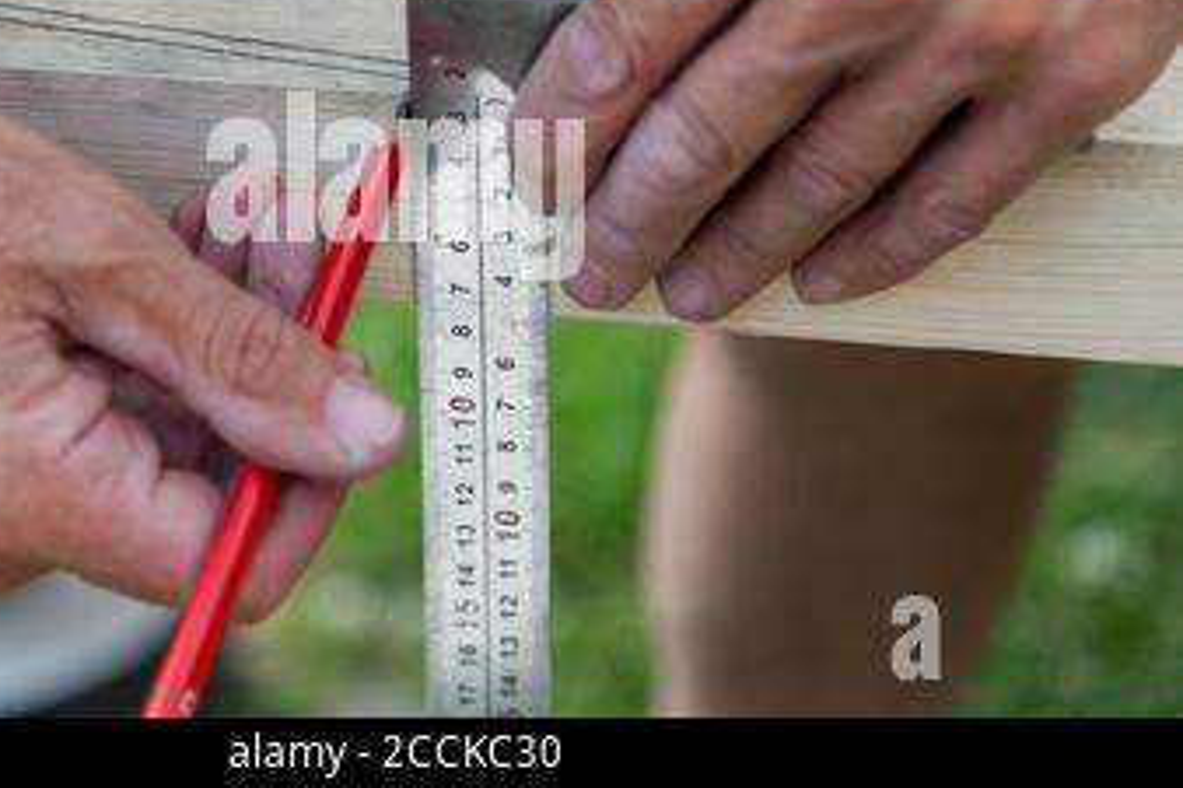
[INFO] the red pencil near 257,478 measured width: 1 centimeter.
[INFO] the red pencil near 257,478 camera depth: 101 centimeters.
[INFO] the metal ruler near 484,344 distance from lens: 104 centimeters.
